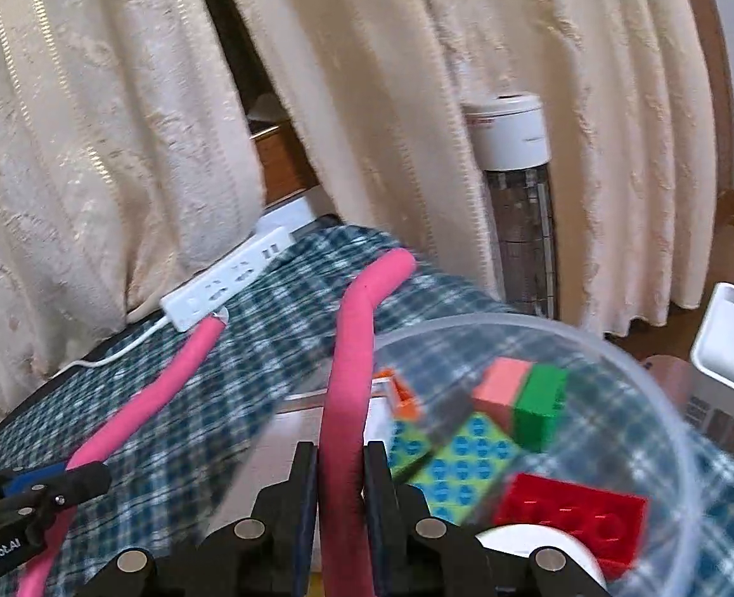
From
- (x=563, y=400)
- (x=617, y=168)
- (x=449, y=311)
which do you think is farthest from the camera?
(x=617, y=168)

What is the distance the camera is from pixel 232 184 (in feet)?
1.358

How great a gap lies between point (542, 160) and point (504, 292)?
23.1 cm

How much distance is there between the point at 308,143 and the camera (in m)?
0.502

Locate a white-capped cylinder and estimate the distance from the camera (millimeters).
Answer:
(513, 128), 462 millimeters

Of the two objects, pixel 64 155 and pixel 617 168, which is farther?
pixel 617 168

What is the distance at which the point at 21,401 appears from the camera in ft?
1.515

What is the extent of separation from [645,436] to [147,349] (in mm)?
508

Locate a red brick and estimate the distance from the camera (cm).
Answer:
(577, 515), 12.3 cm

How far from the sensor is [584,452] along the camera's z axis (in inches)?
6.57

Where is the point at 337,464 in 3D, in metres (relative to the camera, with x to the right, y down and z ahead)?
(-0.008, 0.049, 0.108)

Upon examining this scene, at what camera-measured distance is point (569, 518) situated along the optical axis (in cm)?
12.4

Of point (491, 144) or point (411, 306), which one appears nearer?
point (411, 306)

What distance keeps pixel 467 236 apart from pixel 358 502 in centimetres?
46.6

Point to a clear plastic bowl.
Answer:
(659,401)

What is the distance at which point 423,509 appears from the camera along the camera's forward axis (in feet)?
0.274

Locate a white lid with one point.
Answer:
(532, 547)

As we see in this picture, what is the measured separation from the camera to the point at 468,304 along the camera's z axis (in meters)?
0.299

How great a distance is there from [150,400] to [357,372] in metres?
0.135

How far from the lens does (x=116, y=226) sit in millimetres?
429

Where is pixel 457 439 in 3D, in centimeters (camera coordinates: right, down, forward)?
(4.3, 6.5, 17.0)
